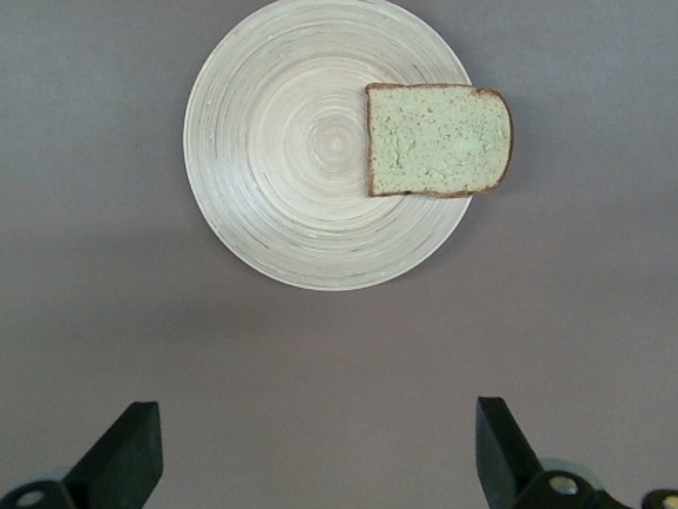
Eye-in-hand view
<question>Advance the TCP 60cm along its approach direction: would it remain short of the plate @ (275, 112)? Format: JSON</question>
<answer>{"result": false}</answer>
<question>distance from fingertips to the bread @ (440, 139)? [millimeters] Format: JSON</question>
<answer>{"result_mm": 393}</answer>
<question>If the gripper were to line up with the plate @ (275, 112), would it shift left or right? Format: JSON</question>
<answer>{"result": "left"}</answer>
